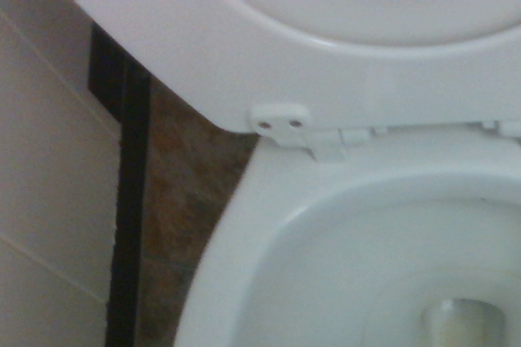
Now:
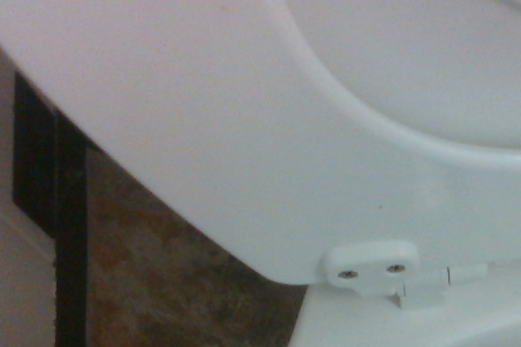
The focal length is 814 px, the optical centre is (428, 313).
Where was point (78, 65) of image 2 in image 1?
out of view
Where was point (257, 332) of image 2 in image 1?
hidden
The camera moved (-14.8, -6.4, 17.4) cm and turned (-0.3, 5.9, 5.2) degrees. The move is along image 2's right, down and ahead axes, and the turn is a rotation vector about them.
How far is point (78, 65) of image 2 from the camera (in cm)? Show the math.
In image 1: out of view, so can't triangulate
Depth by eye ~ 22.2 cm
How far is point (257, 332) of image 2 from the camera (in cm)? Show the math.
In image 1: hidden, so can't triangulate
Depth by eye ~ 72.8 cm
